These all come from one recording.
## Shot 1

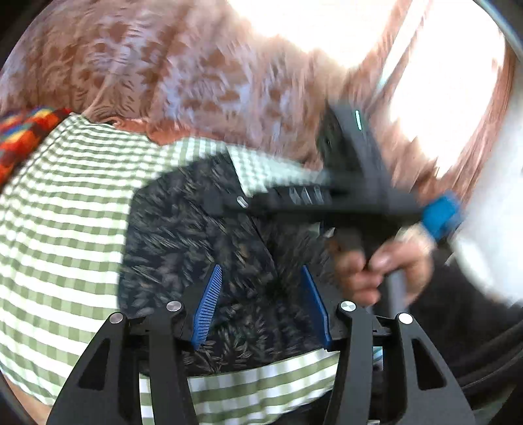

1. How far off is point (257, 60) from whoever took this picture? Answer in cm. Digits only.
37.1
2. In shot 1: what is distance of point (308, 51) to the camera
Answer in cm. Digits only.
37.5
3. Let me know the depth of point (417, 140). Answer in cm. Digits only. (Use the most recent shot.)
59.6
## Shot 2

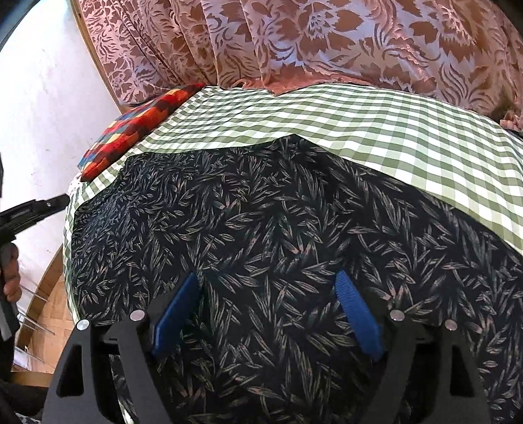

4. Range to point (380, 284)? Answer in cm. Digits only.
9.1
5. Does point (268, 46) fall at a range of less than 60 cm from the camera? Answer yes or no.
Yes
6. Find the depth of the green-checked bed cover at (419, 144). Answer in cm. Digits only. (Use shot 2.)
16.4
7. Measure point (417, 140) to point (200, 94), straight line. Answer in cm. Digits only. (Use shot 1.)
80.5
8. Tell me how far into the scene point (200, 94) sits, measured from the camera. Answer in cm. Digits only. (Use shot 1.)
42.9
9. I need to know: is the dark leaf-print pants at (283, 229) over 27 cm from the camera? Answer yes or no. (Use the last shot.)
No
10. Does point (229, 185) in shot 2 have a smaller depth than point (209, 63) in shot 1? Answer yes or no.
Yes
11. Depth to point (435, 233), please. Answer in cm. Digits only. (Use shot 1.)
74.7
